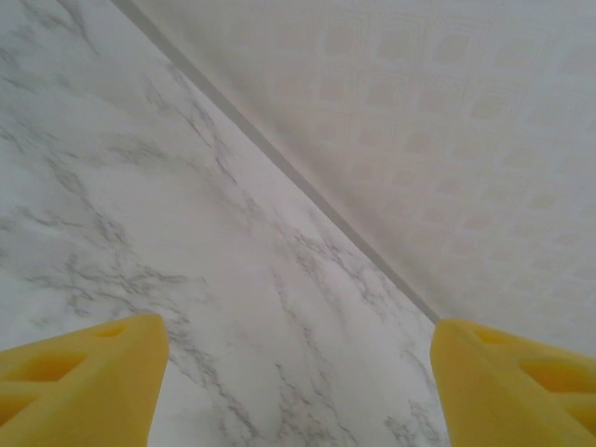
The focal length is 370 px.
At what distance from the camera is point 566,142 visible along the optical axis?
0.33 metres

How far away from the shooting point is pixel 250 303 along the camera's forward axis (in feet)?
1.00

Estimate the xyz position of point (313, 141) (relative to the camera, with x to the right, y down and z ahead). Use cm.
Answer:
(1.8, -9.0, 40.8)

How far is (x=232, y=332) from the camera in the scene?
282 mm

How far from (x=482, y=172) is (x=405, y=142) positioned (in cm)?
8.5

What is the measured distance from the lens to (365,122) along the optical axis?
1.219ft

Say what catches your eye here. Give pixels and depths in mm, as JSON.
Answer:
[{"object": "back wall", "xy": [448, 139], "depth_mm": 358}]

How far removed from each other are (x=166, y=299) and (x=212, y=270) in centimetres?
4.6

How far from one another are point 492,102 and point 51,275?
0.36 metres

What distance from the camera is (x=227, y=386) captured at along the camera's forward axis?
26.3 centimetres

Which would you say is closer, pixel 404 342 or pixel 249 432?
pixel 249 432

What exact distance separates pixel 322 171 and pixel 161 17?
0.23 meters

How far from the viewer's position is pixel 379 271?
0.47 m

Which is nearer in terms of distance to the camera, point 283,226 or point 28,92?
point 28,92

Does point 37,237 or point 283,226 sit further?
point 283,226

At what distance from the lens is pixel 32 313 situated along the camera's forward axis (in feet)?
0.65

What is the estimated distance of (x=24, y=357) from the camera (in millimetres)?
69

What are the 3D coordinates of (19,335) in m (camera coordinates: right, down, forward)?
(-0.146, 0.060, 0.190)
